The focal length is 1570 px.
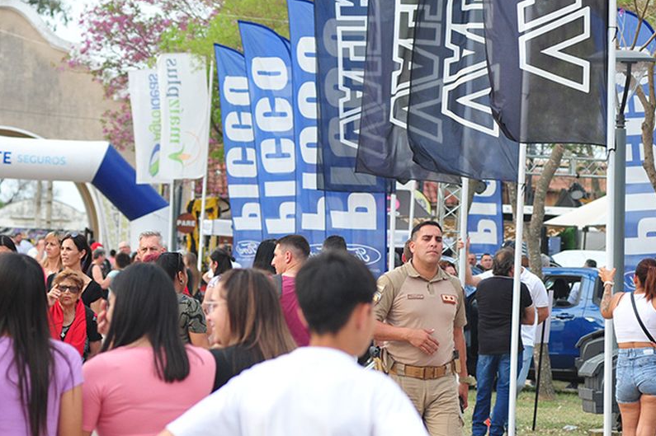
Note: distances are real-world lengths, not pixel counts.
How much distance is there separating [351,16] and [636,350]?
778 centimetres

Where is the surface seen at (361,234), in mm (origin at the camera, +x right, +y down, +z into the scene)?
(418, 204, 19371)

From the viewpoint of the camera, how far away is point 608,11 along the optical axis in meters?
11.9

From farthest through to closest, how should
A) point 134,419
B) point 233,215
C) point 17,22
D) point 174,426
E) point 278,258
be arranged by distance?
point 17,22
point 233,215
point 278,258
point 134,419
point 174,426

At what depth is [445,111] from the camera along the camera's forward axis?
13650mm

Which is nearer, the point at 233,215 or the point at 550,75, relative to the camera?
the point at 550,75

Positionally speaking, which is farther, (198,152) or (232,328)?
(198,152)

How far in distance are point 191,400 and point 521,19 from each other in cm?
739

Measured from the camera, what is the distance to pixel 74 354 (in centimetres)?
506

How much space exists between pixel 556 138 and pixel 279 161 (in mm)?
10238

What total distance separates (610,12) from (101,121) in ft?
140

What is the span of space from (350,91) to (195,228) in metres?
28.7

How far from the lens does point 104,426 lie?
5.06 m

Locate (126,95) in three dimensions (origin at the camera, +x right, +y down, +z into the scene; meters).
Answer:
(-6.11, -3.73, 48.25)

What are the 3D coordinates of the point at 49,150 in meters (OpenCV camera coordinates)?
(-5.61, -1.36, 32.07)

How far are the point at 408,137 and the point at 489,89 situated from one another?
1568 millimetres

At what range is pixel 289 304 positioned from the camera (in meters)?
8.68

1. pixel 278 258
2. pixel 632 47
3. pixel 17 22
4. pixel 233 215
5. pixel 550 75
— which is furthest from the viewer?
pixel 17 22

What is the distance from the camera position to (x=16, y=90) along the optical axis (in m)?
55.0

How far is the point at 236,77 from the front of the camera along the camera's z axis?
2383cm

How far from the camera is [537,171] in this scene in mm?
23658

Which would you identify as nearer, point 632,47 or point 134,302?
point 134,302

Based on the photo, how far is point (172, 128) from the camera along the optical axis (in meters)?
27.8
